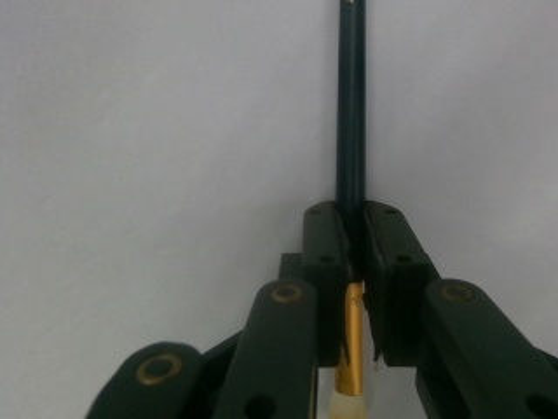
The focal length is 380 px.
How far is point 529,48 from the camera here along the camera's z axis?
96 millimetres

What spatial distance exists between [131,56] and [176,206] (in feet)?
0.132

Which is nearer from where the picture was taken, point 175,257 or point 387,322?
point 387,322

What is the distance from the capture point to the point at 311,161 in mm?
104

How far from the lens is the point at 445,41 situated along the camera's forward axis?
0.097 m

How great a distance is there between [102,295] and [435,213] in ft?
0.324

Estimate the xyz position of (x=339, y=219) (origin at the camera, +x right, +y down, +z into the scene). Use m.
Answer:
(0.014, 0.002, 0.088)

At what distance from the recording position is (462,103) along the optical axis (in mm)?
100

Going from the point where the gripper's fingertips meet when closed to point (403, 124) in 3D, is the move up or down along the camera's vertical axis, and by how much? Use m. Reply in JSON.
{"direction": "up", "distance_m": 0.030}

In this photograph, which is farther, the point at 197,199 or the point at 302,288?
the point at 197,199

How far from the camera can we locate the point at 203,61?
0.327 ft

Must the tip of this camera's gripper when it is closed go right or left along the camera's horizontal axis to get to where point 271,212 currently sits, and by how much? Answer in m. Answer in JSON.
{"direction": "left", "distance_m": 0.023}

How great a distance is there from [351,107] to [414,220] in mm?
37

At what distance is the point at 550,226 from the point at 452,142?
0.040 meters

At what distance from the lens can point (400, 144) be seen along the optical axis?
0.335 feet

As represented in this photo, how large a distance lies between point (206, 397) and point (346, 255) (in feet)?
0.117

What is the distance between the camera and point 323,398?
0.330 feet

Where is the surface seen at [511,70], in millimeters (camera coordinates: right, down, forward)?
(64, -38, 97)

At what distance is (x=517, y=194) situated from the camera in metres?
0.104

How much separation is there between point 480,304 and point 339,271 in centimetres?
2.5

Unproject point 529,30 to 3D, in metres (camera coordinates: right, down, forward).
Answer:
(0.067, -0.048, 0.095)

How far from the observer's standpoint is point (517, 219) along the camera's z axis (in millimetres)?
106

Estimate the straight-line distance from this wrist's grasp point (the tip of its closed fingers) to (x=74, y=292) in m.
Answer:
0.081

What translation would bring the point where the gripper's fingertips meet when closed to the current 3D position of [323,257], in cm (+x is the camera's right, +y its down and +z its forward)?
(-1.2, 0.3, -3.7)

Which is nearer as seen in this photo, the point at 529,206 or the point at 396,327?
the point at 396,327
